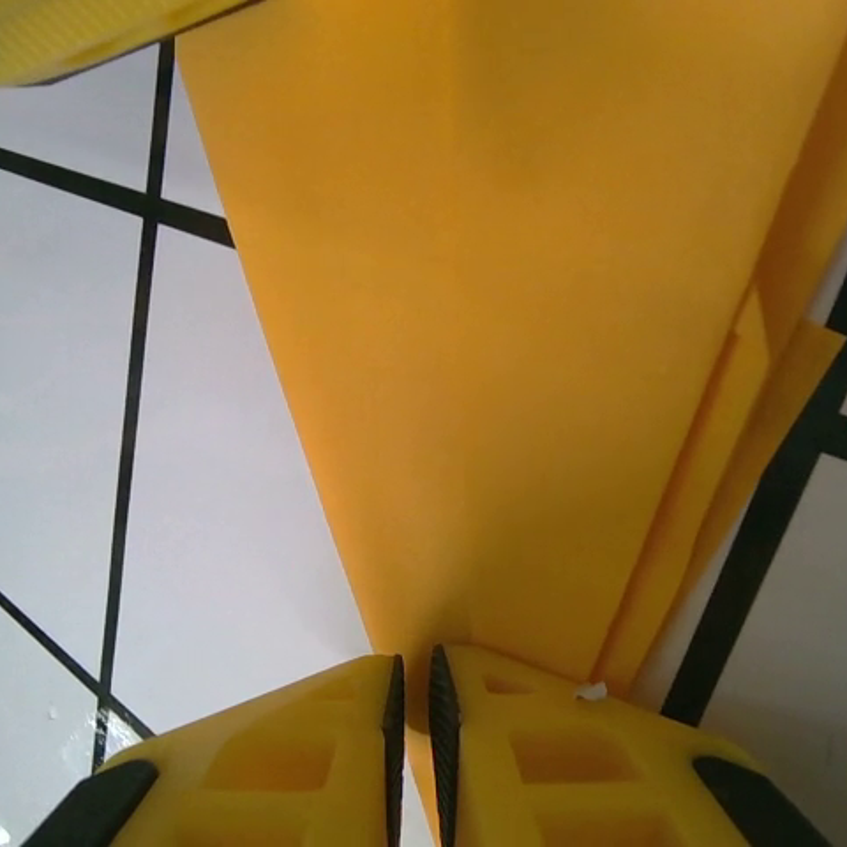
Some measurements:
**Where does the paper @ (549, 318) sit relative to the end effector, in its frame, along all three axes?**
0.5 in right, then 1.9 in up, then 0.3 in forward

